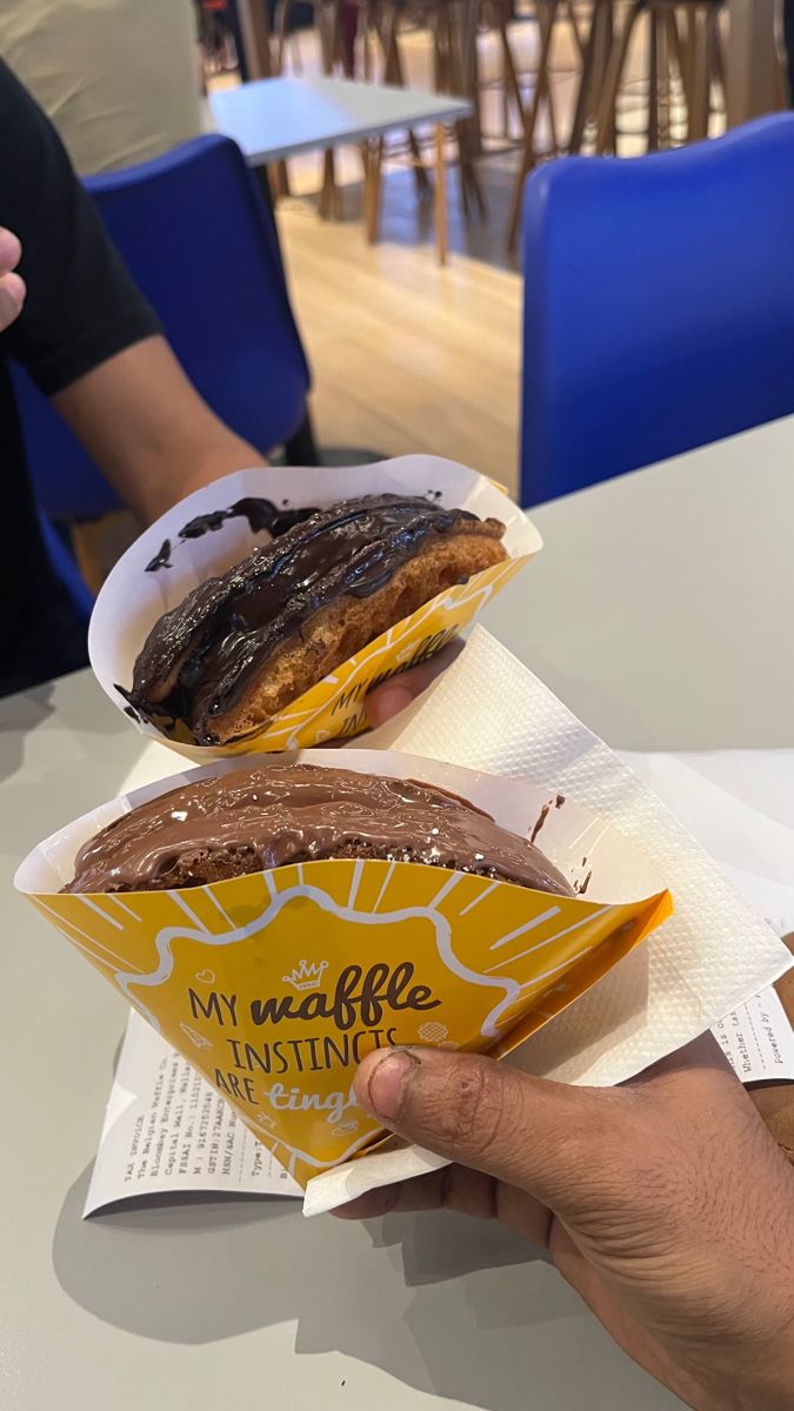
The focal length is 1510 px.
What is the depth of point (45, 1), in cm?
127.7
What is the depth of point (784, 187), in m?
1.047
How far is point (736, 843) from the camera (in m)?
0.603
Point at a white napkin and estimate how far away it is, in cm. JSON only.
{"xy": [655, 969], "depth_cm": 47.9}
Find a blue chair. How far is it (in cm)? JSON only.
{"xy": [197, 308], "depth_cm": 136.5}
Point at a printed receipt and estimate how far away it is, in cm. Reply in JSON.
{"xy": [174, 1131], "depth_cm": 53.0}
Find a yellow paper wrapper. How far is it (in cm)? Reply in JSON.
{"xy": [355, 953], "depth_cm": 42.9}
